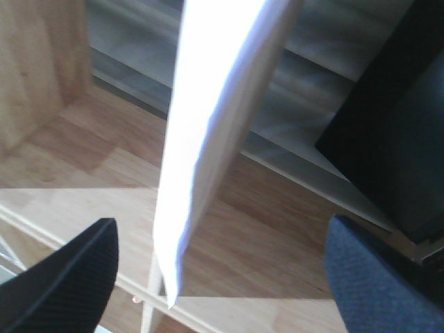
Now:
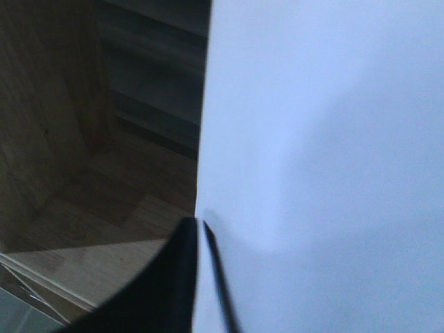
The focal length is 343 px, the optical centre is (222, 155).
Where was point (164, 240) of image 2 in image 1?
[131, 189]
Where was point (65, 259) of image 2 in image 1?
[34, 197]
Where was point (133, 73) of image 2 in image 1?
[112, 32]
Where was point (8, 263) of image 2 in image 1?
out of view
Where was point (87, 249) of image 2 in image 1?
[55, 190]
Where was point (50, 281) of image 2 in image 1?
[18, 216]
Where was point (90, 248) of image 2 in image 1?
[59, 190]
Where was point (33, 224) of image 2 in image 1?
[3, 163]
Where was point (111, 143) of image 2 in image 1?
[85, 97]
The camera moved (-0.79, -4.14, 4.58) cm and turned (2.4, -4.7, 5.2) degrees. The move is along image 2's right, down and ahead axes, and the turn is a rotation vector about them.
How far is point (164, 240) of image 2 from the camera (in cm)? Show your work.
Match in image 1: (131, 189)
Lens distortion: small
With the camera's turn undone = (131, 189) rotated by (-2.4, 4.7, -5.2) degrees = (164, 210)
Shift in y = 210 - 240 = -30 px
Pixels from centre = 210 - 155 = 55 px
Depth = (focal length × move down - pixels from centre × move ahead) / shift = (343 × (-4.14) - 55 × 4.58) / (-30) = (-1420.02 - 251.9) / (-30) = -1671.92 / (-30) = 55.7 cm
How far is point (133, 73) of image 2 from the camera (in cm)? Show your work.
Match in image 1: (112, 32)
Lens distortion: small
With the camera's turn undone = (112, 32) rotated by (-2.4, 4.7, -5.2) degrees = (134, 59)
Shift in y = 59 - 73 = -14 px
Pixels from centre = 59 - 155 = -96 px
Depth = (focal length × move down - pixels from centre × move ahead) / shift = (343 × (-4.14) - (-96) × 4.58) / (-14) = (-1420.02 - (-439.68)) / (-14) = -980.34 / (-14) = 70.0 cm
